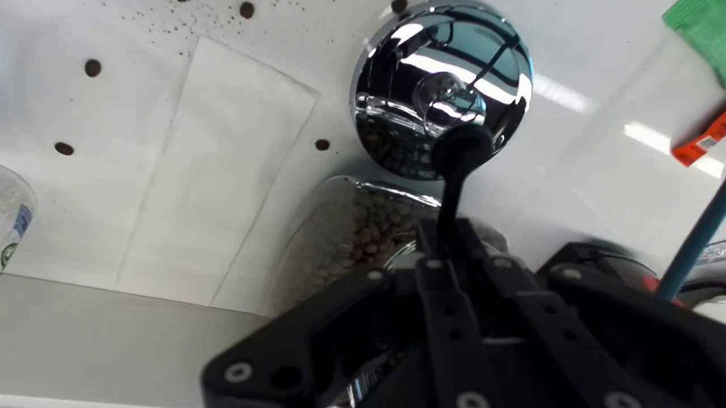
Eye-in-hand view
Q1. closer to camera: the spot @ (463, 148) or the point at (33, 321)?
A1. The spot @ (463, 148)

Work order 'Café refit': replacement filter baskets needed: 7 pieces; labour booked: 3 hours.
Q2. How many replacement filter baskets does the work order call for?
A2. 7 pieces

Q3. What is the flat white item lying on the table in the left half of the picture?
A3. It looks like a folded paper napkin.

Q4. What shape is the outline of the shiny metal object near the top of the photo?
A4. Round

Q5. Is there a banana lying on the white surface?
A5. No, there is no banana on the surface.

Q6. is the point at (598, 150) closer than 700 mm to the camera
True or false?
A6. True

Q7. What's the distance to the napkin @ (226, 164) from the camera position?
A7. 309 mm

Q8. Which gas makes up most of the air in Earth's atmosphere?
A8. Nitrogen

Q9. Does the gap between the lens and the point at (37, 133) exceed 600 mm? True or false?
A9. False

